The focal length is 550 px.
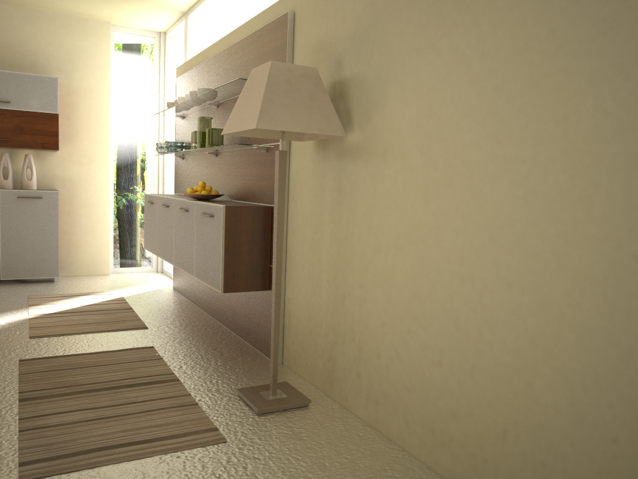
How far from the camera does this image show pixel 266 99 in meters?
2.63

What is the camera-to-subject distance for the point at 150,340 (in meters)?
4.09

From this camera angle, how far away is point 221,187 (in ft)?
15.1

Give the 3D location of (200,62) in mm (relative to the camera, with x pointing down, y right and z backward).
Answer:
(-1662, -1111, -5199)

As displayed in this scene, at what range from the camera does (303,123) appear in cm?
270

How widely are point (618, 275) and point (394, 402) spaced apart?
1.28m

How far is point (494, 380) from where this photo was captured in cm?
204

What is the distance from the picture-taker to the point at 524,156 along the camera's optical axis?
75.0 inches

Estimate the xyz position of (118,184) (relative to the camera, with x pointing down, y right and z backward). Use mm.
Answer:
(-672, -2468, -6808)

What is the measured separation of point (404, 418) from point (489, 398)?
1.84ft

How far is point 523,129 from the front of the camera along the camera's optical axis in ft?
6.26

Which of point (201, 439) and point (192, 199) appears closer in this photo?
point (201, 439)

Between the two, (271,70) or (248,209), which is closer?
(271,70)

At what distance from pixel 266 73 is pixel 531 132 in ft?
4.44

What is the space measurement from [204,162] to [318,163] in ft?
6.91

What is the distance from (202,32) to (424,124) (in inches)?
153

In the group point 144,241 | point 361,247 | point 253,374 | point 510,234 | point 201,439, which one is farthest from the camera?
point 144,241

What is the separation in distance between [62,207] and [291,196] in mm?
4050

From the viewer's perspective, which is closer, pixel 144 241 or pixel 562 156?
pixel 562 156

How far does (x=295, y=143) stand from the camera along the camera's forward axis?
3461 millimetres

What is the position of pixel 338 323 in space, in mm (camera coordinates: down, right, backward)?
(458, 107, -3021)

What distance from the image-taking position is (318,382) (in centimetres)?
323

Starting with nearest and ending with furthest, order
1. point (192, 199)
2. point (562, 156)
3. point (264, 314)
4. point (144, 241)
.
point (562, 156), point (264, 314), point (192, 199), point (144, 241)
